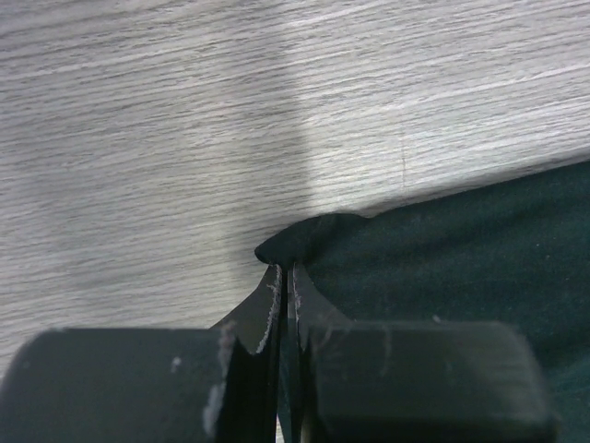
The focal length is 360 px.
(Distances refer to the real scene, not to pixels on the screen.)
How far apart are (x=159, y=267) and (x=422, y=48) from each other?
135mm

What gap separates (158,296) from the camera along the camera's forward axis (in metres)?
0.16

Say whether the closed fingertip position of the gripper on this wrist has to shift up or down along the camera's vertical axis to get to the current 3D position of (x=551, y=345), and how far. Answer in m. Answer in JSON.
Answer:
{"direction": "down", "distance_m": 0.038}

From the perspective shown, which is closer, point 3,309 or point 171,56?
point 171,56

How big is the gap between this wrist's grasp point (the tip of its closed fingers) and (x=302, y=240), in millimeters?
13

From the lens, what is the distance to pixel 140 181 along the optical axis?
143 mm

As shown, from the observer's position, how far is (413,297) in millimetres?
159

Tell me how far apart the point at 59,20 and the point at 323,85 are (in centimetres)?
9.6

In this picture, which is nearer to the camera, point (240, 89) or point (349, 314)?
point (240, 89)

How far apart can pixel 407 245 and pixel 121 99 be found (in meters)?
0.13

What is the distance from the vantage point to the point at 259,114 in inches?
5.40

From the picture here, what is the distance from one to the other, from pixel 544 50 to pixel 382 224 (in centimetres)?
8.8

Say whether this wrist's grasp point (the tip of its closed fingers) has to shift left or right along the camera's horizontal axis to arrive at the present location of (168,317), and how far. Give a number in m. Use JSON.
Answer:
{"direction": "left", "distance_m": 0.053}

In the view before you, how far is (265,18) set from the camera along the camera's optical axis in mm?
128

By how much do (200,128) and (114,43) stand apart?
4.1 centimetres

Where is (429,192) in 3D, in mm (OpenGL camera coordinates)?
(54, 13, -148)

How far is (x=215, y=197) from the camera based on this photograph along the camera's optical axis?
146 millimetres

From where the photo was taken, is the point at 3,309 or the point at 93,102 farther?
the point at 3,309

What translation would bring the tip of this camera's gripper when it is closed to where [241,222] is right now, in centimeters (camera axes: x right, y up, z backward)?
(-1.9, 1.8, 0.0)

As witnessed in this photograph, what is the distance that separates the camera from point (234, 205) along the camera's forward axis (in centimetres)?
14.7

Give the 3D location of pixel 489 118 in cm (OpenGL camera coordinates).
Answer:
(7.5, 4.1, -14.0)

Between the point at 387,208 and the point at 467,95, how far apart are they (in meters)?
0.05

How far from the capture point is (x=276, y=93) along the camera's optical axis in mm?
135

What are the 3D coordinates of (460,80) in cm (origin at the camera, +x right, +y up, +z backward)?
(6.2, 5.4, -13.6)

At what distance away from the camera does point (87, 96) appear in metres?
0.13
